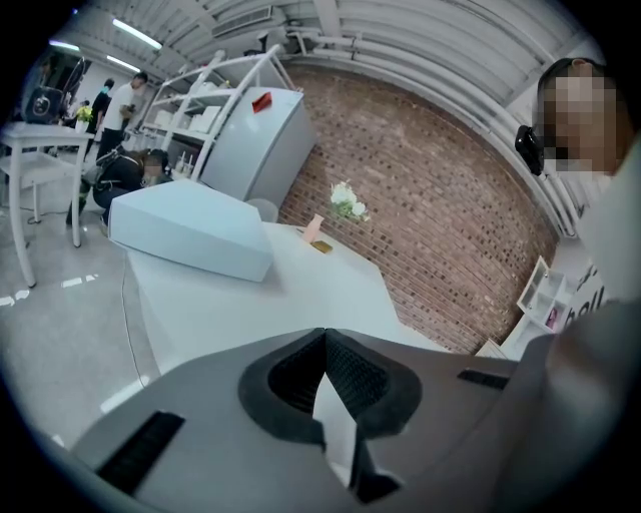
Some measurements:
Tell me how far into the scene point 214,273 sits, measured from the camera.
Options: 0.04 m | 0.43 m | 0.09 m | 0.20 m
0.20 m
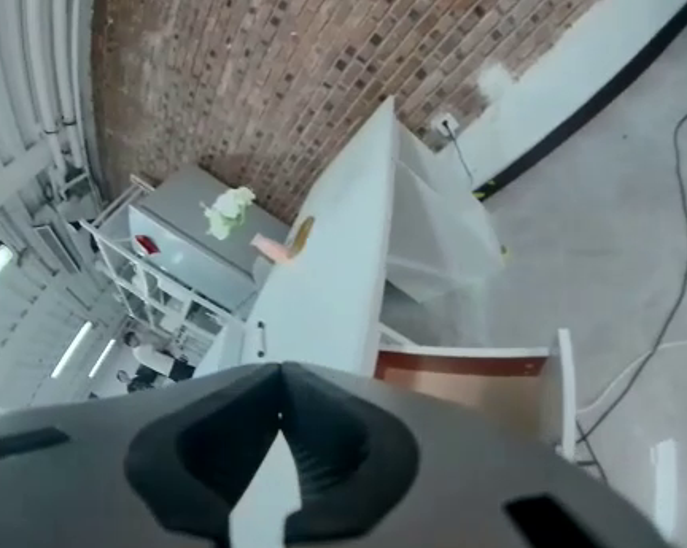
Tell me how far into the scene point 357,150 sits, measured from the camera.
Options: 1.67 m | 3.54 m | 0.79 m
0.79 m
